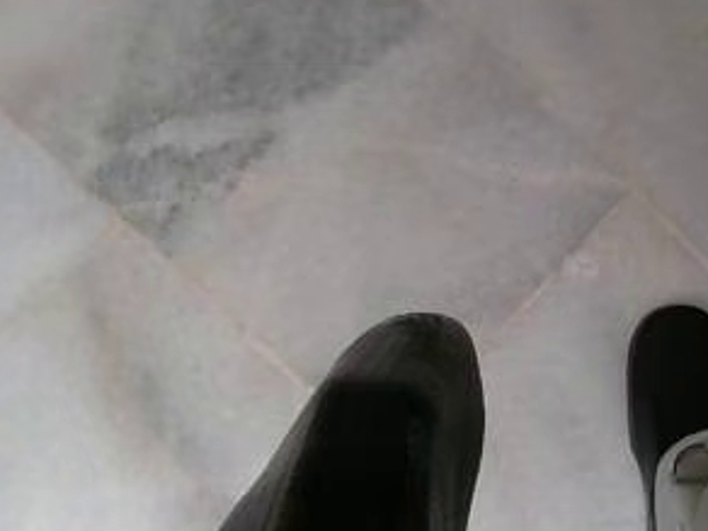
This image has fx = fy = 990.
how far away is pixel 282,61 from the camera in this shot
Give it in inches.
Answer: Pixel 282,61 sits about 28.2 inches away.
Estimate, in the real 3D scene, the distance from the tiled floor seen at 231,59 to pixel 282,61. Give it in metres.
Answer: Estimated: 0.037 metres.
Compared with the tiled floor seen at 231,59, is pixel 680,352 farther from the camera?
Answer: no
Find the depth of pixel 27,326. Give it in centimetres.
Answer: Close to 76.8 centimetres.
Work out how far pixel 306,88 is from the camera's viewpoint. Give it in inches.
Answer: Approximately 28.0 inches.
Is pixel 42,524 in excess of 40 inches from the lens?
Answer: no
